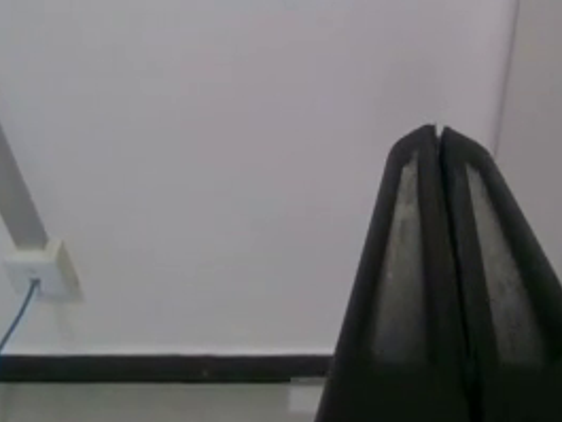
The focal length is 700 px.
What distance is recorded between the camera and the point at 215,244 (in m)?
0.988

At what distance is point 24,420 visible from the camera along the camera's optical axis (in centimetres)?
121.3

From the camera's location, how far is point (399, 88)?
772 millimetres

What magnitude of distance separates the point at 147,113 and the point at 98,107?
0.182 ft

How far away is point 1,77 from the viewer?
2.698 ft

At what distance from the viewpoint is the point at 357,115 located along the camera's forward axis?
80.5 cm

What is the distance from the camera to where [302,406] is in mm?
1167

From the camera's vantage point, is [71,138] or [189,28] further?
[71,138]

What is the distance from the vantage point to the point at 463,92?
2.517 feet

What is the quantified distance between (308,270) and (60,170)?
0.353 m

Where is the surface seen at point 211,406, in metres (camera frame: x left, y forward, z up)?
(0.110, 1.188, -0.319)

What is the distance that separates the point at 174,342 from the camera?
115.6 cm

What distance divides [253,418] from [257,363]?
3.46 inches

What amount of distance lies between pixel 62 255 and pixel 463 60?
60.9cm

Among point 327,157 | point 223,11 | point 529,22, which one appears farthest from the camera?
point 327,157

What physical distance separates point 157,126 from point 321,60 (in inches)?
8.52

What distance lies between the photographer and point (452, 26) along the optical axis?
71.1cm

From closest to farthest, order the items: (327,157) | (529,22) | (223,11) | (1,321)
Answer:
(529,22)
(223,11)
(327,157)
(1,321)

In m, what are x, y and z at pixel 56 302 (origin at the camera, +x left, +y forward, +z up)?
(0.330, 1.107, -0.135)

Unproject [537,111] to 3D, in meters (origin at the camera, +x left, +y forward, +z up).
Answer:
(-0.231, 0.603, 0.090)

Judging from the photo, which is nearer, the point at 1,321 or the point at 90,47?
the point at 90,47

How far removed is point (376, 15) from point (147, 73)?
10.35 inches

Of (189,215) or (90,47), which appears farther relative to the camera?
(189,215)
